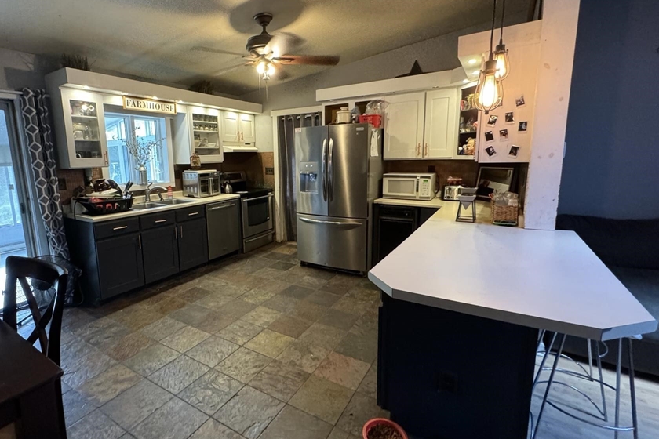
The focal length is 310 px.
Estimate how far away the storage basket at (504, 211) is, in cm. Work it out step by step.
Edge pixels: (506, 192), (506, 225)
Real size ≈ 23.9 cm
Size in pixels = 225 - 192 = 33 px
Distance = focal length · real size / size in pixels = 310 · 23.9 / 33 = 224.5 cm
